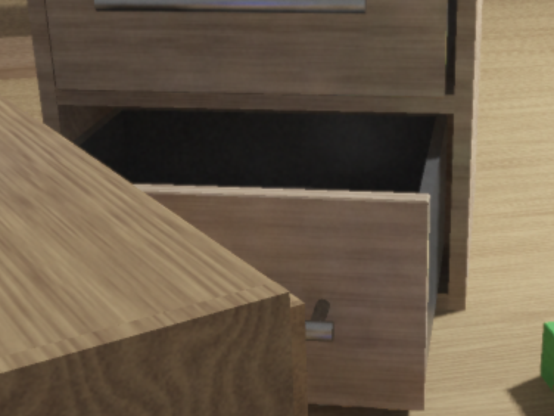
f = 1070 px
I need to know: is the spot at pixel column 374, row 409 nearer the camera than the spot at pixel column 258, row 105 is? Yes or no?
Answer: yes
Is the spot at pixel column 481, row 185 farther from the camera than the spot at pixel column 346, row 182, or is it the other way around?
Answer: Between the spot at pixel column 481, row 185 and the spot at pixel column 346, row 182, the more distant from the lens is the spot at pixel column 481, row 185.
How far from the camera would you say the spot at pixel column 535, row 230 is, in inches?
Answer: The spot at pixel column 535, row 230 appears at a camera distance of 34.3 inches.
What's the range from the camera to the spot at pixel column 336, row 357, in inches?
Answer: From the lens, the spot at pixel column 336, row 357 is about 23.3 inches away.
Tell me if the spot at pixel column 411, row 145 is beyond 13 inches from the camera. Yes or no?
Answer: yes
Kindly provide the distance between the spot at pixel column 535, row 230 and the spot at pixel column 336, row 357. In inches, please.
Answer: Measured point to point, the spot at pixel column 535, row 230 and the spot at pixel column 336, row 357 are 13.4 inches apart.
